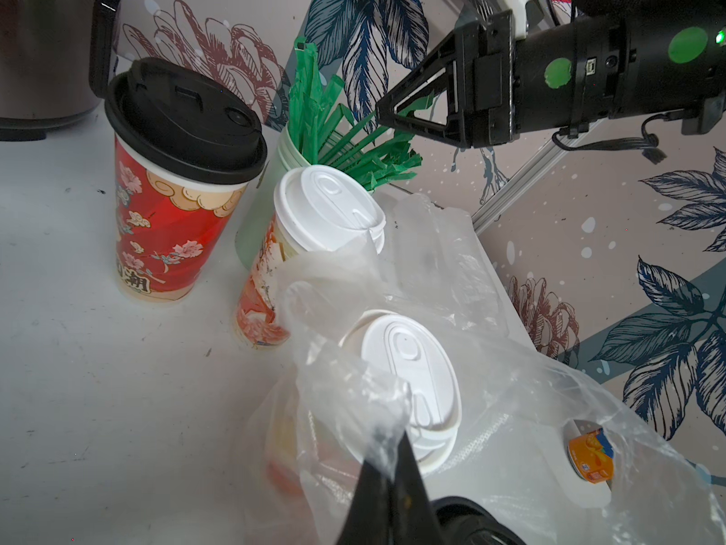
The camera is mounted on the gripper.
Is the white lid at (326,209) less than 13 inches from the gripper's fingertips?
yes
